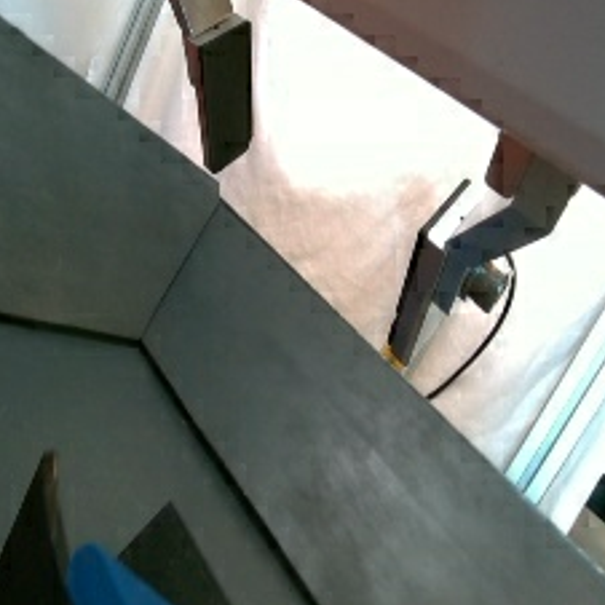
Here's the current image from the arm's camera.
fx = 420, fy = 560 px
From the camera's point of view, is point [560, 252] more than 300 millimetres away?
Yes.
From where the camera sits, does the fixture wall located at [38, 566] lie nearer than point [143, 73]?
Yes.
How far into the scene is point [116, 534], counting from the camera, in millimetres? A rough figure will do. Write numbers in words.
Two hundred sixty-nine millimetres.
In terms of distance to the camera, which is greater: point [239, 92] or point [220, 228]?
Point [220, 228].
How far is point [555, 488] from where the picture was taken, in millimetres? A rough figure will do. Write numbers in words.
Four hundred forty-eight millimetres.
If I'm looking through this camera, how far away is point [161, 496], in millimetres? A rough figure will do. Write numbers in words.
Three hundred twenty-four millimetres.
